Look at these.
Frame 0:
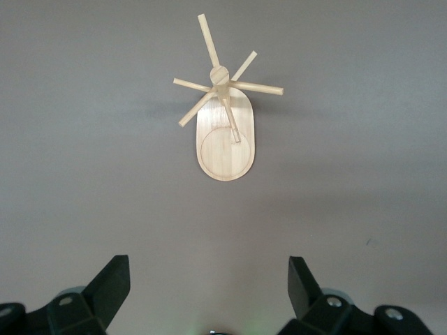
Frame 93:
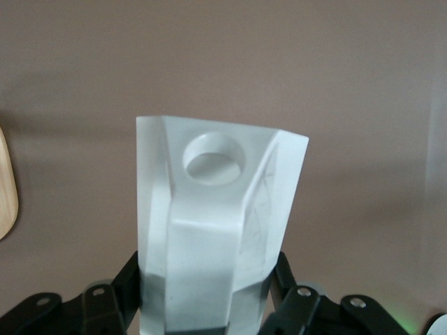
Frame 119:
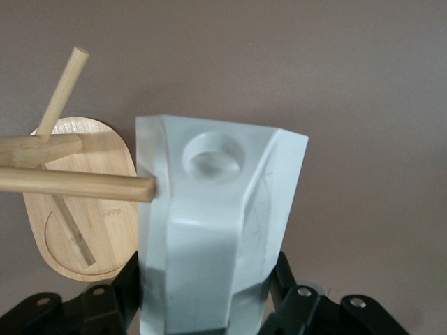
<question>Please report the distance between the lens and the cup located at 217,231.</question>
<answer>about 92 mm</answer>
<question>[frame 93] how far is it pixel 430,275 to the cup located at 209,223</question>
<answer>about 911 mm</answer>
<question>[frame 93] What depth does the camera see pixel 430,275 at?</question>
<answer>about 745 mm</answer>
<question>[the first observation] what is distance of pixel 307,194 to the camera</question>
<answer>about 665 mm</answer>
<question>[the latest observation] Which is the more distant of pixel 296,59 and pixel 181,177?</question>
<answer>pixel 296,59</answer>
